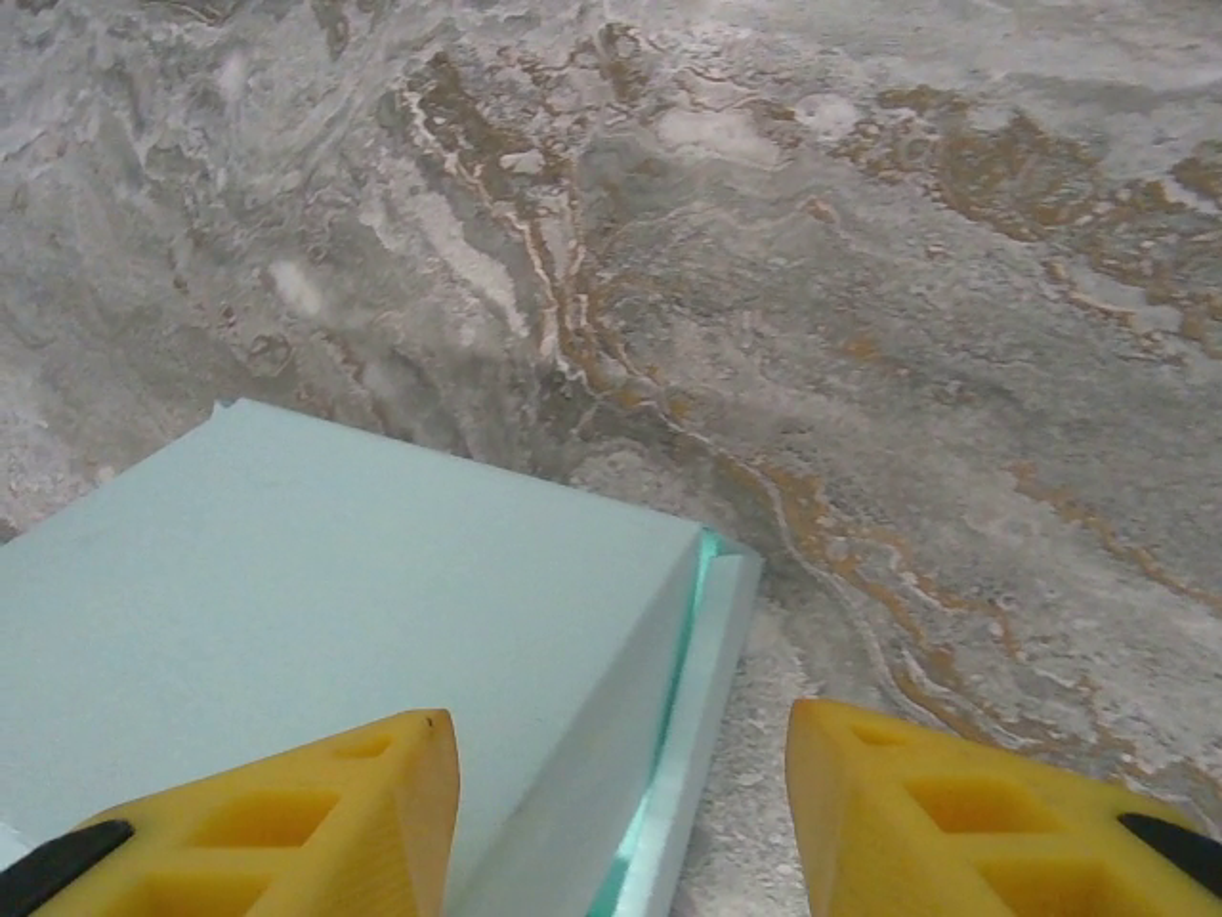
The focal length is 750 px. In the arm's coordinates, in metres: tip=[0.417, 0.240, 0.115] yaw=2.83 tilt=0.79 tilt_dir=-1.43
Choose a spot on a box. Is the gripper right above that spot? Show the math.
Box: pixel (346, 575)
Going straight down, the gripper lands at: (783, 693)
Gap right in the picture: about -0.072 m
Gap up in the picture: about 0.027 m
Picture right, in the arm's axes = (cos(yaw), sin(yaw)) = (cos(2.83), sin(2.83)) = (-0.952, 0.307)
Picture up, in the arm's axes = (-sin(yaw), cos(yaw)) = (-0.307, -0.952)
Move = gap right * picture right + gap up * picture up = -0.072 * (-0.952, 0.307) + 0.027 * (-0.307, -0.952) = (0.060, -0.048) m
Target = tip + move = (0.417, 0.240) + (0.060, -0.048) = (0.477, 0.192) m
Length of the move = sqrt(0.060^2 + (-0.048)^2) = 0.077 m
Lined up (within 0.02 m)? 0.077 >= 0.02, so no
